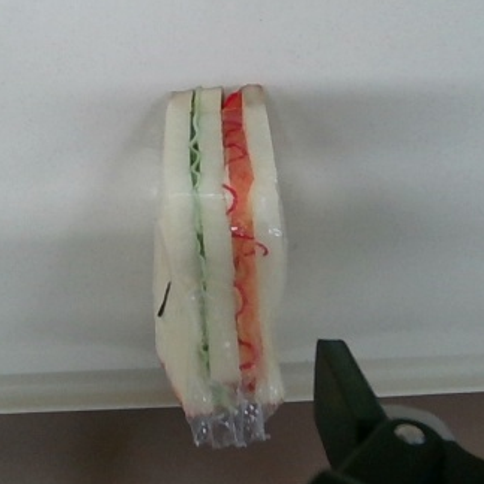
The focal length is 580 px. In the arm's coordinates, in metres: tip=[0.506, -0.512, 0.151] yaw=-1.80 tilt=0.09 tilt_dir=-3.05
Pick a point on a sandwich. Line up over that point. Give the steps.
Sandwich: at (221, 251)
Spot straight below the gripper: (156, 231)
Error right in the picture ≈ 0.026 m
Error up in the picture ≈ -0.003 m
Picture right, in the arm's axes = (cos(yaw), sin(yaw)) = (cos(-1.80), sin(-1.80)) = (-0.227, -0.974)
Picture up, in the arm's axes = (-sin(yaw), cos(yaw)) = (0.974, -0.227)
Move = error right * picture right + error up * picture up = 0.026 * (-0.227, -0.974) + (-0.003) * (0.974, -0.227) = (-0.009, -0.025) m
Target = tip + move = (0.506, -0.512) + (-0.009, -0.025) = (0.497, -0.537) m
Distance to move = sqrt((-0.009)^2 + (-0.025)^2) = 0.027 m
Lined up to begin with (within 0.02 m)? 0.027 >= 0.02, so no
